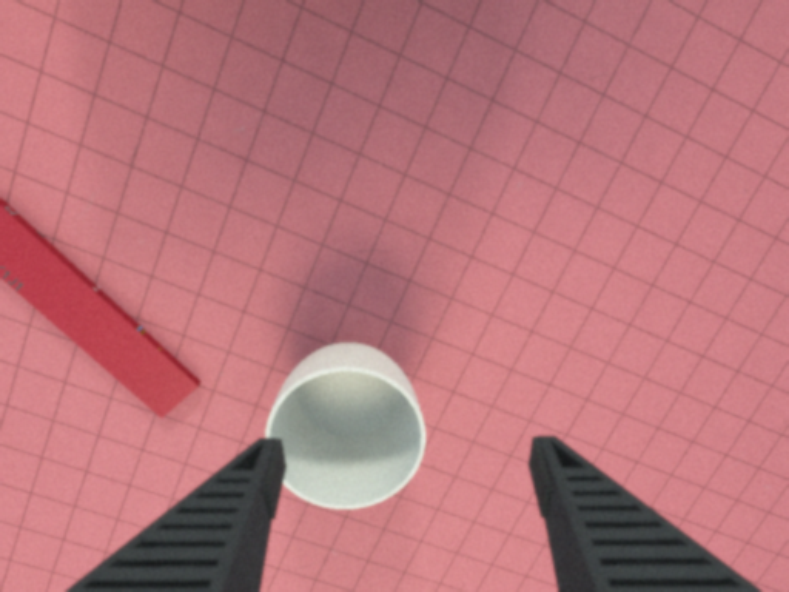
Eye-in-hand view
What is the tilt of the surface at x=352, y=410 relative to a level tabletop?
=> 0 degrees.
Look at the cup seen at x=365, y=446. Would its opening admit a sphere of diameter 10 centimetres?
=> No.
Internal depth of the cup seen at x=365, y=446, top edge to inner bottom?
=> 3 centimetres.
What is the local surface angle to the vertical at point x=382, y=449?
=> 12 degrees.
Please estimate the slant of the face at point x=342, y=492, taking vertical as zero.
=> 1 degree.
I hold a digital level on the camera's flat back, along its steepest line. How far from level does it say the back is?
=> 17 degrees.
